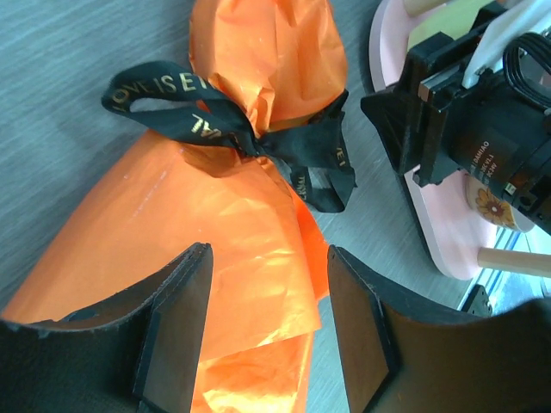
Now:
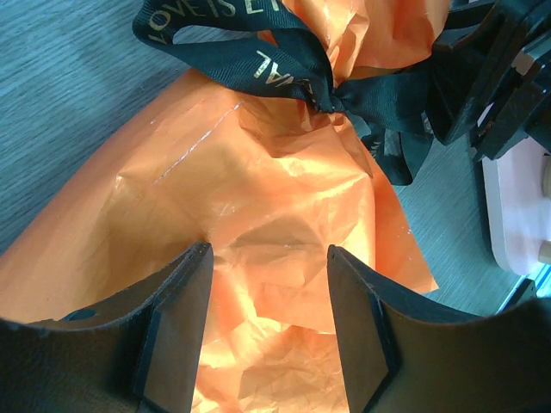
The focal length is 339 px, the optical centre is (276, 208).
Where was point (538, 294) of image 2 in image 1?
[491, 298]
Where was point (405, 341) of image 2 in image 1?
on the gripper
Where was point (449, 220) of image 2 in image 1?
[388, 236]
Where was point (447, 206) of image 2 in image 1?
[383, 224]
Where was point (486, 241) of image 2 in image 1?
[427, 252]
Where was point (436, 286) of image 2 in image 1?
hidden
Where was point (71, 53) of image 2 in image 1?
[47, 131]
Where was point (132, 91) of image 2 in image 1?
[95, 154]
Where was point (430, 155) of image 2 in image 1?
[357, 184]
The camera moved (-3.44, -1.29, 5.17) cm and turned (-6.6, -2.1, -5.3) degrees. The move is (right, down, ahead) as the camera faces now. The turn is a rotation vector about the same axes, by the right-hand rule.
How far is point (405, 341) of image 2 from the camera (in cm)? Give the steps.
Match in image 1: it moves with the camera, so can't triangulate
Estimated depth ≈ 6.2 cm
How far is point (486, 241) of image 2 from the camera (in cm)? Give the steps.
Match in image 1: (427, 252)
Lens distortion: small
Corrected for the turn = (427, 252) rotated by (6.6, 2.1, 5.3) degrees = (437, 228)
Shift in x = 437 - 486 = -49 px
Pixels from centre = 437 - 276 = 161 px
Depth = (focal length × move right - pixels from centre × move ahead) / shift = (339 × (-3.44) - 161 × 5.17) / (-49) = (-1166.16 - 832.37) / (-49) = -1998.53 / (-49) = 40.8 cm
